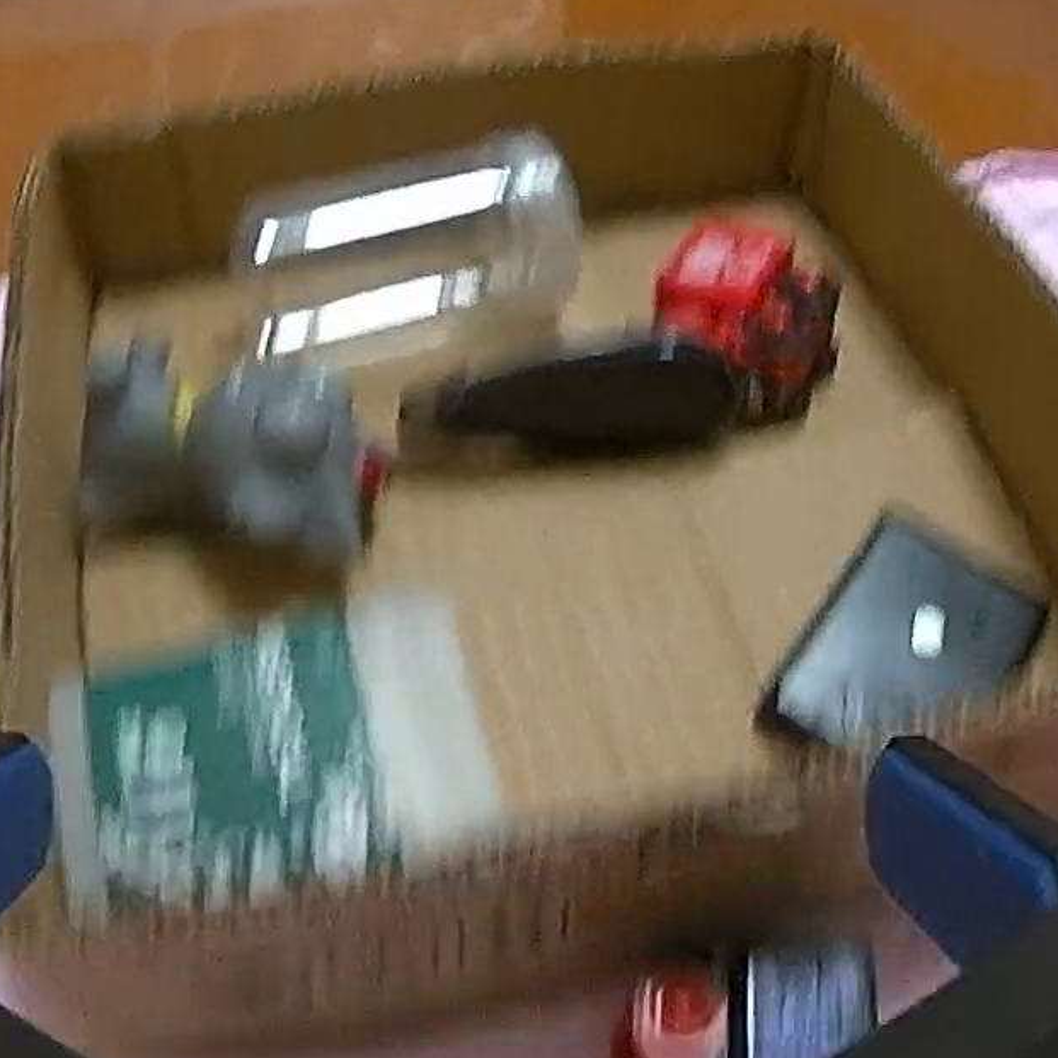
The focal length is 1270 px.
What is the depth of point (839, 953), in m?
0.228
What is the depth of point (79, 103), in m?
0.499
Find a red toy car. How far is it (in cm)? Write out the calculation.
Position in the image: (733, 290)
Opposite edges: (679, 246), (822, 380)
Span in the image = sqrt((822 - 679)^2 + (380 - 246)^2) = 196 px
Real span: about 5.5 cm
Distance from the camera = focal length * real span / span in the image = 1270 * 5.5 / 196 = 35.6 cm
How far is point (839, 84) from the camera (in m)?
0.379
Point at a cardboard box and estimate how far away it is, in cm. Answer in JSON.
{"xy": [629, 605], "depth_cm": 30.2}
